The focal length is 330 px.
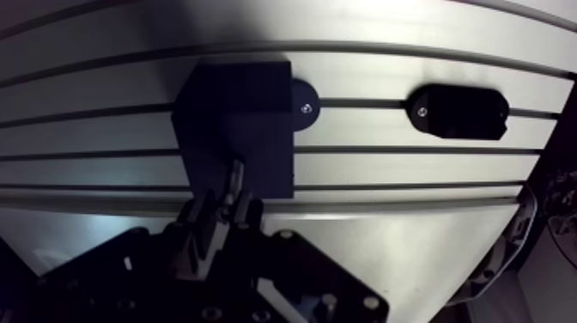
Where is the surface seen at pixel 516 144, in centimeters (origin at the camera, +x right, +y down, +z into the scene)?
(24.6, -2.7, 28.7)

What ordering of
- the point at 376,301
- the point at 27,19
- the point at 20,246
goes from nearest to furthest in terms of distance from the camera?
the point at 376,301, the point at 27,19, the point at 20,246

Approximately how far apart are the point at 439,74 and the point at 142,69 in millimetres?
240

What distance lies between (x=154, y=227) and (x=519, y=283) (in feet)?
10.108

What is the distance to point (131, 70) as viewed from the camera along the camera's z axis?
0.782 feet

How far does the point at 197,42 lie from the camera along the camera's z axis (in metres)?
0.225

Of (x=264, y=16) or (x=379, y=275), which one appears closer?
(x=264, y=16)

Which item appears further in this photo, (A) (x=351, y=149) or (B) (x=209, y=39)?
(A) (x=351, y=149)

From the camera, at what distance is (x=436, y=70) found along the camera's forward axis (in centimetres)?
23.8

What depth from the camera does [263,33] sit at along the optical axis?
0.727 feet

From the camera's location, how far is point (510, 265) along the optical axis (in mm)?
2300

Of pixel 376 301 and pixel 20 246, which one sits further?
pixel 20 246

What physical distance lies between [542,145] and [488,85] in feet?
0.415

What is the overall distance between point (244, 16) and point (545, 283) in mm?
2814

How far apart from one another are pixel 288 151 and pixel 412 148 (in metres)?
0.151

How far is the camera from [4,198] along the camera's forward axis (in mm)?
353

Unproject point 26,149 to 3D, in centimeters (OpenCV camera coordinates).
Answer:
(-30.0, -2.5, 29.4)

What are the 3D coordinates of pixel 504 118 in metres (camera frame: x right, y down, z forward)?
(0.195, -0.046, 0.243)

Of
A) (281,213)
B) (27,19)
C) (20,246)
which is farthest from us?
(20,246)

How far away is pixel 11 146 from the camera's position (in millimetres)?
290

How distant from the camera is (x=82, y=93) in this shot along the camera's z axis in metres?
0.250

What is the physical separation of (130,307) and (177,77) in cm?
20.4

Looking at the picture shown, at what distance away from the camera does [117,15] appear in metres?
0.204
